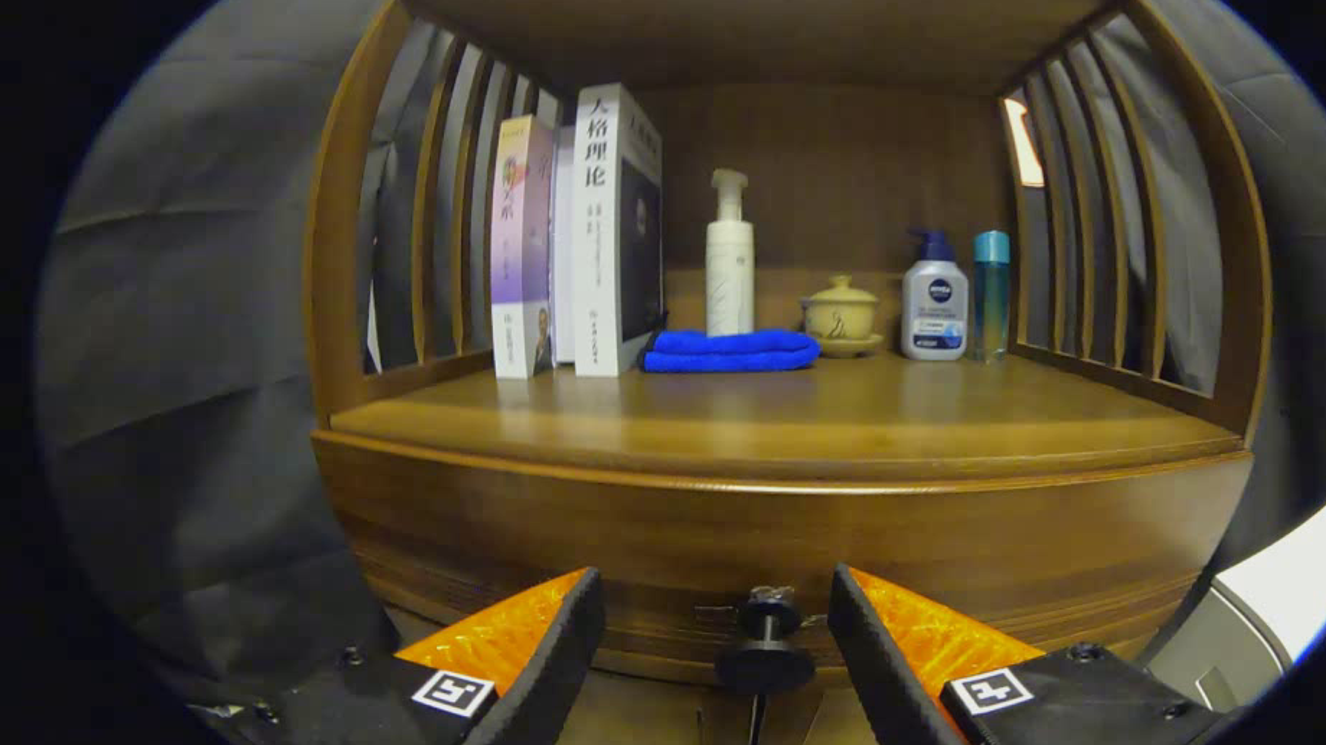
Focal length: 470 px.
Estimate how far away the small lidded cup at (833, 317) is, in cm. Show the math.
True span ≈ 6.8 cm
Edge pixels: (804, 321), (877, 312)
Span in pixels = √((877 − 804)² + (321 − 312)²) = 74 px
Distance = focal length × true span ÷ span in pixels = 470 × 6.8 ÷ 74 = 43.2 cm
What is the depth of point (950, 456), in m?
0.17
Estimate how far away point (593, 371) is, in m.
0.34
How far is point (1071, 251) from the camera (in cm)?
33.0
